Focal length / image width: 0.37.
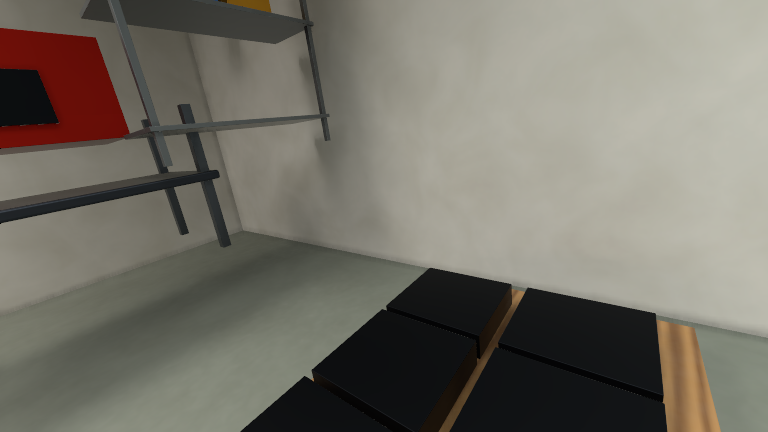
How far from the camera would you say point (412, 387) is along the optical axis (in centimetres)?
68.9

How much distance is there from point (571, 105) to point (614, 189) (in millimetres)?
344

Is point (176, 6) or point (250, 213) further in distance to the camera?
point (250, 213)

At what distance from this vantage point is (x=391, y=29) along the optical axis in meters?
1.444

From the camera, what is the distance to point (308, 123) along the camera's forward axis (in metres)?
1.996

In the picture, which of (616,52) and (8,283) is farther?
(8,283)

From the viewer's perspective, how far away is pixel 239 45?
2.191 meters

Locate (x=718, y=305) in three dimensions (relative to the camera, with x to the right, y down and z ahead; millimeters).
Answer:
(1133, 303, 1029)

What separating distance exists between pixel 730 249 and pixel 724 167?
10.56 inches

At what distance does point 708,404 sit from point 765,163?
718 mm

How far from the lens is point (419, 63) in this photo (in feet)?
4.629

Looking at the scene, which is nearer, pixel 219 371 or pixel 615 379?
pixel 615 379

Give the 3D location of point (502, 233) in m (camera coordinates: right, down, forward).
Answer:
(0.552, 0.082, 1.416)

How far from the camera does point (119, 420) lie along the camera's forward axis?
3.302 ft

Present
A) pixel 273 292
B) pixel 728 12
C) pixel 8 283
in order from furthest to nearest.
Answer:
1. pixel 8 283
2. pixel 273 292
3. pixel 728 12

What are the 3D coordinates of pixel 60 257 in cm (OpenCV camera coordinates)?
(-221.0, 28.3, 207.5)

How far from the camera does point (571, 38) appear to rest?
105.1 cm

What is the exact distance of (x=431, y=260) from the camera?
5.640 feet

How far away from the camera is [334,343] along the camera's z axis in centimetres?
123.2

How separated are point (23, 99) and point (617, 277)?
225.0 centimetres

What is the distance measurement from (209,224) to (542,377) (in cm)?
291.8

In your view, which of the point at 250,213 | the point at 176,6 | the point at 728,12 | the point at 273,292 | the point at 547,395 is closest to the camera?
the point at 547,395

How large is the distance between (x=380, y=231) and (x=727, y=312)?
148.3 centimetres
